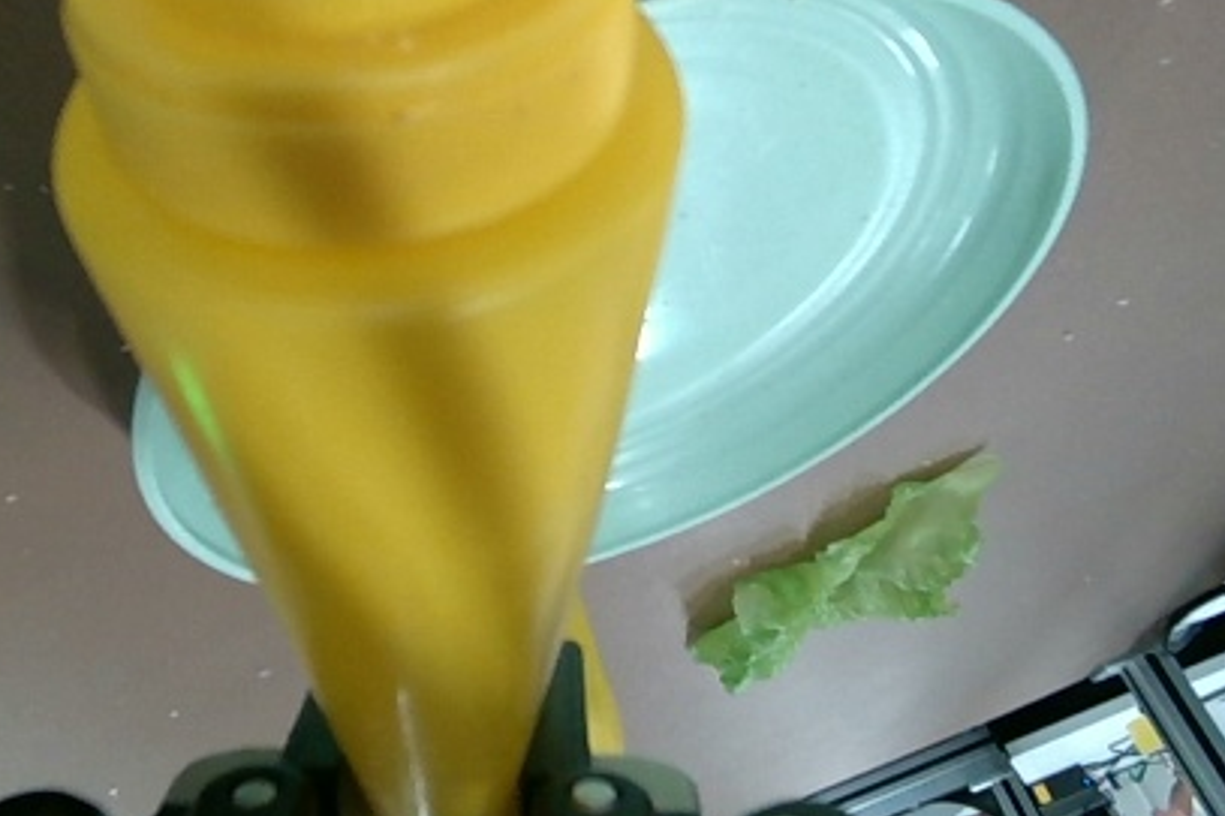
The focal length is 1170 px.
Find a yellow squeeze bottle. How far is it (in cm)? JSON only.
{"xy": [365, 146], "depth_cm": 6.5}
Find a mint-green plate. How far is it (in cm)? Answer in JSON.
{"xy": [886, 115], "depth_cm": 23.9}
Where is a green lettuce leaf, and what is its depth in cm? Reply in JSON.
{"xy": [901, 567], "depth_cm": 48.0}
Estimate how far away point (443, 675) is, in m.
0.10
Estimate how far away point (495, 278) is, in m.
0.07
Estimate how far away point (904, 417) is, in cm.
39.7
